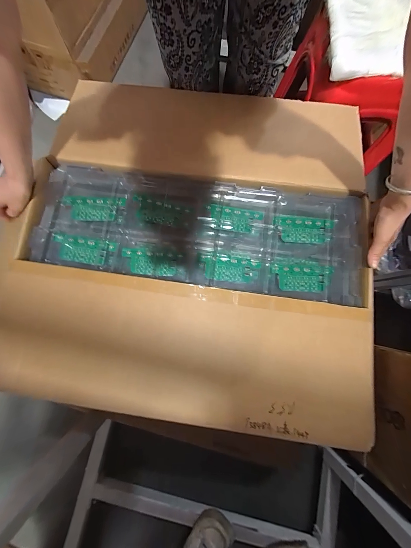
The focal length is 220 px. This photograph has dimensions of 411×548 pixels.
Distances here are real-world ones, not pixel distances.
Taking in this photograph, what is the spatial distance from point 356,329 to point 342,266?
0.13 meters

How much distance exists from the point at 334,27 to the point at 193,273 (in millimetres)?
648

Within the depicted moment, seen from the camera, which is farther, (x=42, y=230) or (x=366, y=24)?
(x=366, y=24)

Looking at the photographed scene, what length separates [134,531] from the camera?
2.695ft

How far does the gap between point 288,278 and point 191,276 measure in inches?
8.00

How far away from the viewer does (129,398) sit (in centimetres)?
43.2

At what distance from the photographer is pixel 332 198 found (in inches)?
18.54

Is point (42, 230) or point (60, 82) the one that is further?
point (60, 82)

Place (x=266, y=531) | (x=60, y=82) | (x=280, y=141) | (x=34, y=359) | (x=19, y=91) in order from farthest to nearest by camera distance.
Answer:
(x=60, y=82)
(x=266, y=531)
(x=280, y=141)
(x=34, y=359)
(x=19, y=91)

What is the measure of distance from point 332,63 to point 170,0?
0.37m

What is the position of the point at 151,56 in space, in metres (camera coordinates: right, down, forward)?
(-0.288, -1.159, 1.100)

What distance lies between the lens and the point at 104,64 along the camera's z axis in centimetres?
99.0

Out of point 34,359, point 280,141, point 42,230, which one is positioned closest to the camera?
point 34,359

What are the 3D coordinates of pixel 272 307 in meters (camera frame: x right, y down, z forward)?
(0.124, 0.062, 0.422)

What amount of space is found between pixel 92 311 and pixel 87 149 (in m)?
0.36

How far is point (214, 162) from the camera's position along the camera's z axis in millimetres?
469

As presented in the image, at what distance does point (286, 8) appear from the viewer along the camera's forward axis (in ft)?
1.30

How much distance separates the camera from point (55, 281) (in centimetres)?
44.7

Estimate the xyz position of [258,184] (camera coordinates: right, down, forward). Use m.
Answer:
(0.112, -0.194, 0.472)

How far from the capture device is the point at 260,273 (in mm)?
478

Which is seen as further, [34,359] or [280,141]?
[280,141]

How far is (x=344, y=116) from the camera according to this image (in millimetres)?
526

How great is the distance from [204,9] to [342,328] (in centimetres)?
65.2
